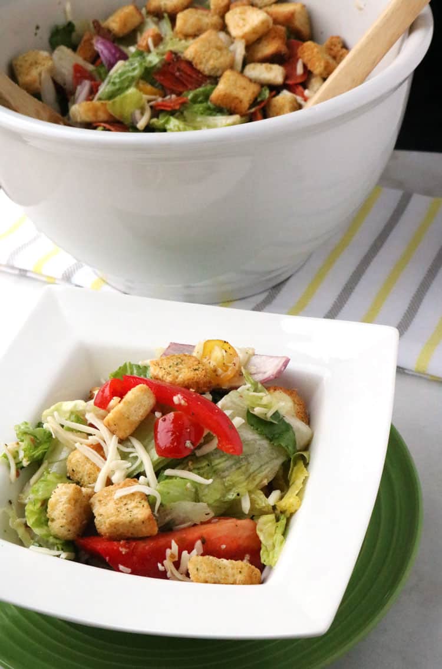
What's the z-distance of the sliced red onion located at (253,364) from the camera?
[A] 0.54 m
[B] 0.91 m
A
How far is the red bell pepper slice located at (185,539) from where the picture was taken?
[A] 0.29 m
[B] 0.83 m
[C] 0.49 m
[D] 0.17 m
C
Need to know how long the sliced red onion located at (253,364) is before moving on. No need to be exact.
0.05 m
So how far is the golden crouton located at (223,571) from the sliced red onion located at (253,364)?
[A] 0.47 m
[B] 0.22 m
[C] 0.10 m
[D] 0.05 m
C
Depth estimate for the golden crouton located at (223,571), please.
[A] 0.47 m
[B] 1.69 m
[C] 0.89 m
[D] 3.21 m
A
longest dimension the red bell pepper slice located at (185,539)
[A] 0.14 m
[B] 0.03 m
[C] 0.07 m
[D] 0.02 m
C
